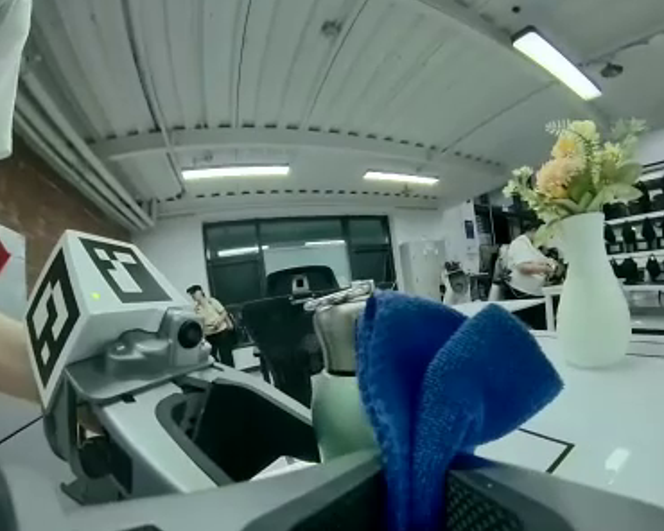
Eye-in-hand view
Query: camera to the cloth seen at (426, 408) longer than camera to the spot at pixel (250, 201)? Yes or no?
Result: No.
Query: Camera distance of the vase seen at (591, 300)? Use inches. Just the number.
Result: 8.8
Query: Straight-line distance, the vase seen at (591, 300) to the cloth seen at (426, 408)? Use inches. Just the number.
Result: 12.3
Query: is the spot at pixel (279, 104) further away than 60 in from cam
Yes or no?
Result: Yes.
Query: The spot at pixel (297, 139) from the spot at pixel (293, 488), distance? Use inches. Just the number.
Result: 131.6
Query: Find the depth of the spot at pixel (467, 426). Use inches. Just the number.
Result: 2.8
